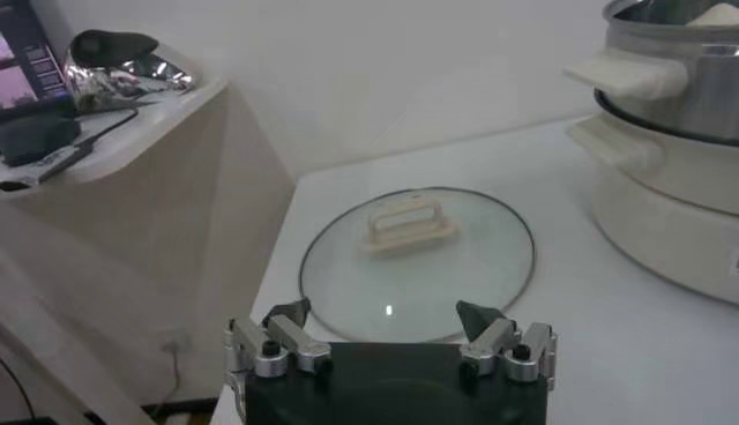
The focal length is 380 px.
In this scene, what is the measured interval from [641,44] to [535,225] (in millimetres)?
226

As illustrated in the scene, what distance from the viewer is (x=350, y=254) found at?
0.489 metres

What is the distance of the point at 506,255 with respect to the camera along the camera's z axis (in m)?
0.425

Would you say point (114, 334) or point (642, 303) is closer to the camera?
point (642, 303)

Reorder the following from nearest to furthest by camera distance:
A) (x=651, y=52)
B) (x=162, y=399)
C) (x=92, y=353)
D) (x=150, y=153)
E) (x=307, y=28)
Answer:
(x=651, y=52)
(x=307, y=28)
(x=150, y=153)
(x=92, y=353)
(x=162, y=399)

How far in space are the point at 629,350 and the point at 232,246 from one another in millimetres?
750

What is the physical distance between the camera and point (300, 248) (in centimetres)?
52.7

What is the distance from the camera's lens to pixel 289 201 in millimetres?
778

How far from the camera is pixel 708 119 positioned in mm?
257

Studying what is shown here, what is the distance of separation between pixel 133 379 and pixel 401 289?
109.7cm

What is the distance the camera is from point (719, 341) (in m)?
0.296

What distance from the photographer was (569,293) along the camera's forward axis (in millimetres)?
366

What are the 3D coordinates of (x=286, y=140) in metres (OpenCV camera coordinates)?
(-0.158, -0.138, 0.710)

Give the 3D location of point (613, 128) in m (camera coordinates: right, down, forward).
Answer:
(0.211, -0.074, 0.328)

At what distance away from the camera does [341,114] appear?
2.233 feet

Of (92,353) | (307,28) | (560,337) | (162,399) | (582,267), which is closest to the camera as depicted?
(560,337)

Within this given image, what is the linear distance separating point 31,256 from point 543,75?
45.46 inches

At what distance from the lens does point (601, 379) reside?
0.963 feet

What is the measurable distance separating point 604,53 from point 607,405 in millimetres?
280

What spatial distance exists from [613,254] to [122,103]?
69.7cm

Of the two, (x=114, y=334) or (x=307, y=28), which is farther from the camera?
(x=114, y=334)

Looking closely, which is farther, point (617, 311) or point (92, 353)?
point (92, 353)

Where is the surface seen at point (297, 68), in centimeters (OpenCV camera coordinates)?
(-12.5, -24.6, 64.2)
